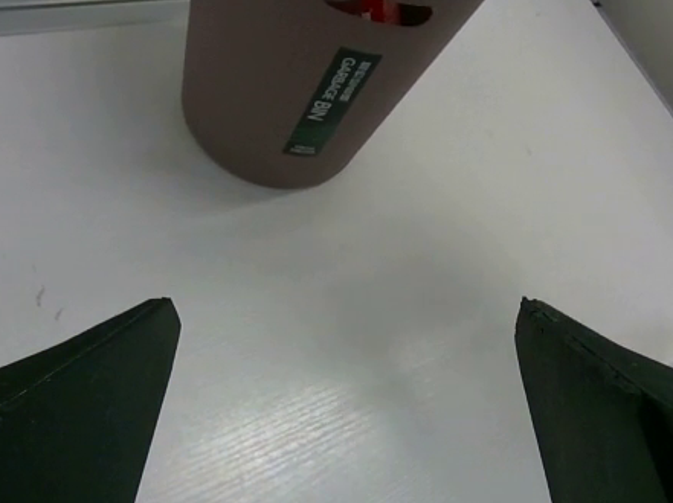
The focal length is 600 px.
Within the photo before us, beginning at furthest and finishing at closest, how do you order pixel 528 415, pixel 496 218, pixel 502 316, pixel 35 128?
1. pixel 496 218
2. pixel 502 316
3. pixel 528 415
4. pixel 35 128

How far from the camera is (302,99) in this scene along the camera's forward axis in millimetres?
384

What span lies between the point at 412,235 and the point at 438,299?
0.061 meters

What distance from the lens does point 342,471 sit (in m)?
0.414

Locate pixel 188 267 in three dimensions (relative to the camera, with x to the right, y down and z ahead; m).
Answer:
(-0.107, 0.011, 0.439)

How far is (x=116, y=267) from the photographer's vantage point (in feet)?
1.383

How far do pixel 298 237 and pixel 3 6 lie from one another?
0.307 meters

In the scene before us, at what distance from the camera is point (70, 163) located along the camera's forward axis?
0.443 m

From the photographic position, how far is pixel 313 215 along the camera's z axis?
0.494 metres

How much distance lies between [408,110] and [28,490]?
1.760ft

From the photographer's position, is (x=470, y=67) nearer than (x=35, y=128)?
No

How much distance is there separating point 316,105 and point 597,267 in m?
0.352

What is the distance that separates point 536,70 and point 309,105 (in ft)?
1.341

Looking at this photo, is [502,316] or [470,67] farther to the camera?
[470,67]

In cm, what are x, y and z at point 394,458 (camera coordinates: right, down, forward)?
(4.2, 14.8, 43.0)

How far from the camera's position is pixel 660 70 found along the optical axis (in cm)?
82.6

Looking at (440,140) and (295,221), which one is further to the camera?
(440,140)

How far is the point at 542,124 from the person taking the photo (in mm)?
647

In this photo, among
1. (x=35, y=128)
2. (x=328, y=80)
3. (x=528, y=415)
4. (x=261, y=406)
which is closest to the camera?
(x=328, y=80)

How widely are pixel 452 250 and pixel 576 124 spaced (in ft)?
0.869

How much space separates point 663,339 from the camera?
1.871 ft

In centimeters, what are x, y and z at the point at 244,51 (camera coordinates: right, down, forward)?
(-5.6, -12.3, 36.7)

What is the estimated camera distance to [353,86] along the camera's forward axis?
1.214ft
